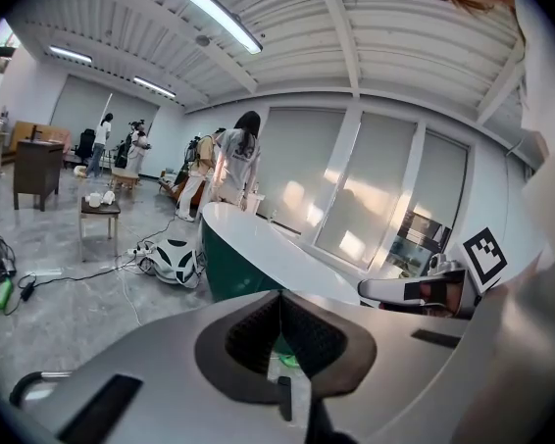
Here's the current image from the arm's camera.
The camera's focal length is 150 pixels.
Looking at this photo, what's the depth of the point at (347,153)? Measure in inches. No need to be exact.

71

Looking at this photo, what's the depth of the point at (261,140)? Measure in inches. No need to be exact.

106

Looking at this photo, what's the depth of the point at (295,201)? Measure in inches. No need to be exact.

91

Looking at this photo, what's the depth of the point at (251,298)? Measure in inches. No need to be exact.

4

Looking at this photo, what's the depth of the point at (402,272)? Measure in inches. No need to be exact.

62

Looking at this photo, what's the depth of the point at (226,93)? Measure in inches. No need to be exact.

115

